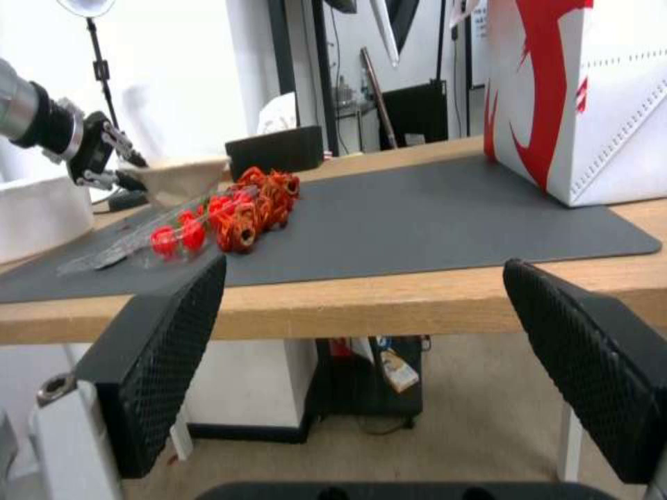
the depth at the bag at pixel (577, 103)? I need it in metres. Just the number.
0.291
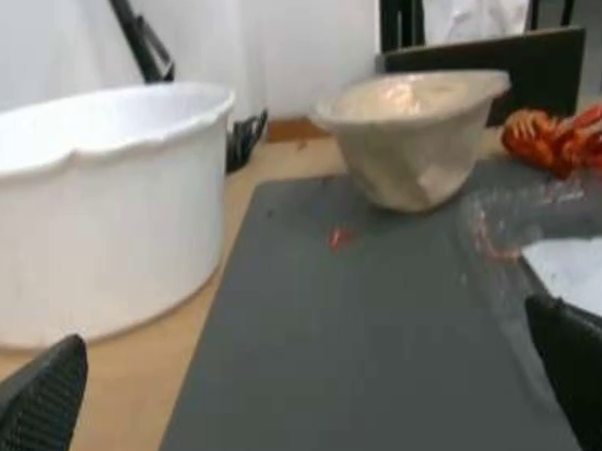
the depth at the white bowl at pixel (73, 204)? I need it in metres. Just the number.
0.277
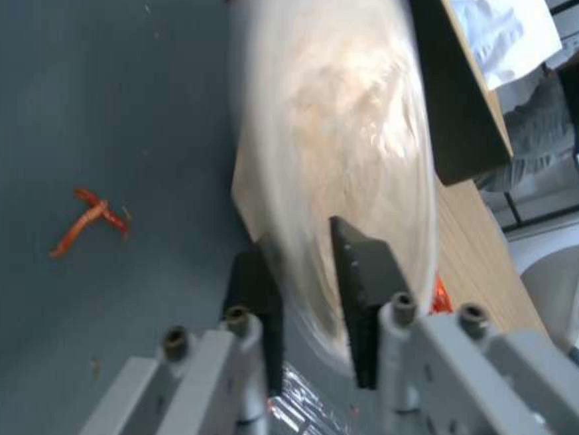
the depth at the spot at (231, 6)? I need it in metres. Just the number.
0.232
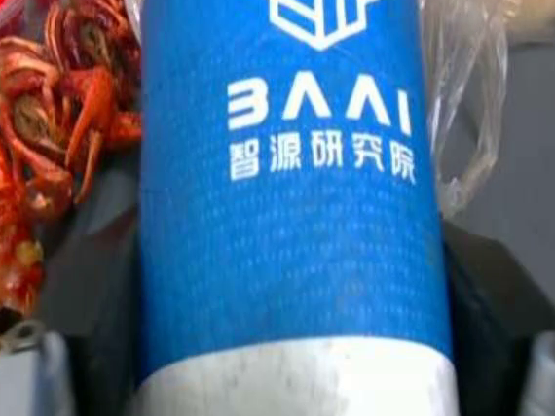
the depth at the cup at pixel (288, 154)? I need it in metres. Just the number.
0.083
